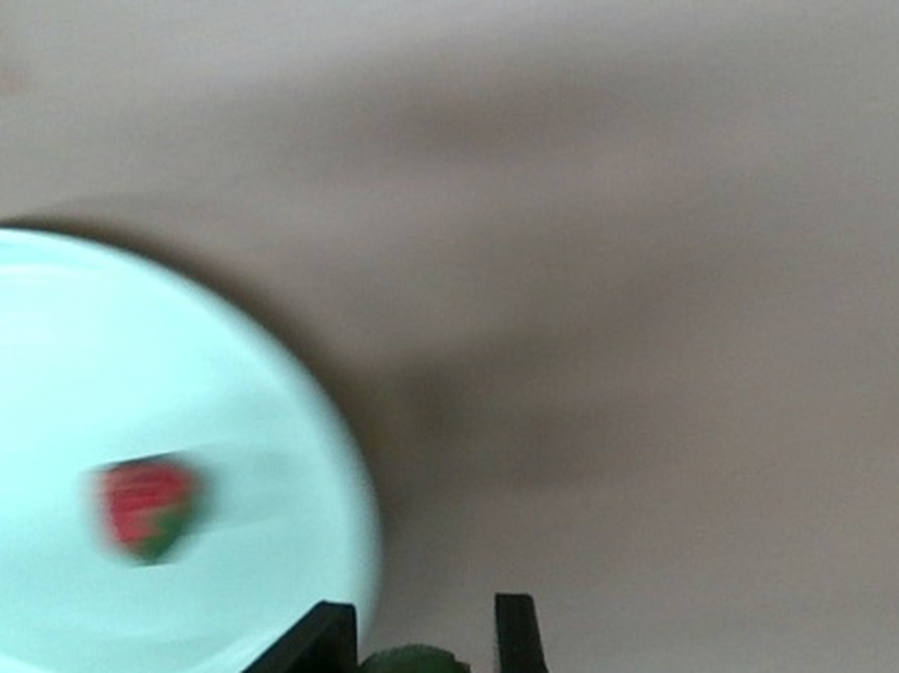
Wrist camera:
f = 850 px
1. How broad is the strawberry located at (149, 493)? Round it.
About 0.03 m.
